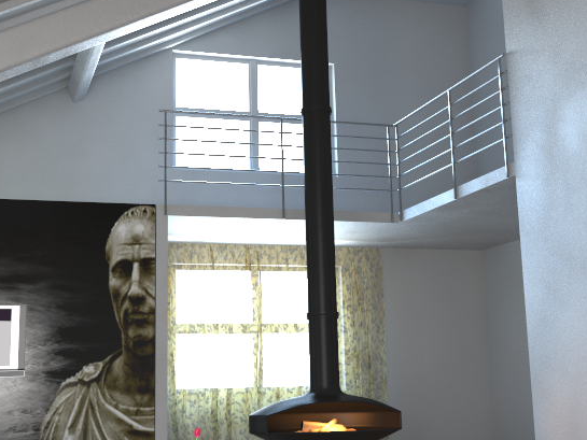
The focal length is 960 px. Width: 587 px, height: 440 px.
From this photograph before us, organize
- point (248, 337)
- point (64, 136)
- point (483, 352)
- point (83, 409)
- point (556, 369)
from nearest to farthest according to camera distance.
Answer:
point (556, 369) < point (83, 409) < point (64, 136) < point (483, 352) < point (248, 337)

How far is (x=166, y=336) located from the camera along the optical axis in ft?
29.5

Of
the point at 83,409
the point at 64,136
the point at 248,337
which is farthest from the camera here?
the point at 248,337

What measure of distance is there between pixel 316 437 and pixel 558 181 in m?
2.63

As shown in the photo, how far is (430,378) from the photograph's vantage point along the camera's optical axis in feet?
38.0

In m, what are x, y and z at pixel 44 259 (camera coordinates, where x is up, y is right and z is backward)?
(-0.37, -2.29, -8.78)

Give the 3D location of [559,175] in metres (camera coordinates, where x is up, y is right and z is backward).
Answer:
(0.33, 2.00, -7.21)

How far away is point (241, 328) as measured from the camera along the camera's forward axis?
15.9 metres

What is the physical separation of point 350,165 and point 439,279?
5.89 ft

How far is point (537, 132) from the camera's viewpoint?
751cm

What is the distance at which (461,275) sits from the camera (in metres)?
12.0

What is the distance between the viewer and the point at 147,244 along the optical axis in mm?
9101

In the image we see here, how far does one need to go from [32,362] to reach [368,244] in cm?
440

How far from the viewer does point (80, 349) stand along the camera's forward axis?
8739 millimetres

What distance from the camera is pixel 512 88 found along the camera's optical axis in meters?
7.89

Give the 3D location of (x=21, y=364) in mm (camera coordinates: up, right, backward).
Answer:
(-1283, -2425, -8507)

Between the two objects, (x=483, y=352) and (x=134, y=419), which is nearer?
(x=134, y=419)

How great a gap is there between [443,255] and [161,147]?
374 centimetres

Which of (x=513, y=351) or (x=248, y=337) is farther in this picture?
(x=248, y=337)

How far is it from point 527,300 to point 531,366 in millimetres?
510

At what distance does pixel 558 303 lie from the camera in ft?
23.6

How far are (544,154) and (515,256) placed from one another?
162 inches

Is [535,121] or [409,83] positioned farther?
[409,83]
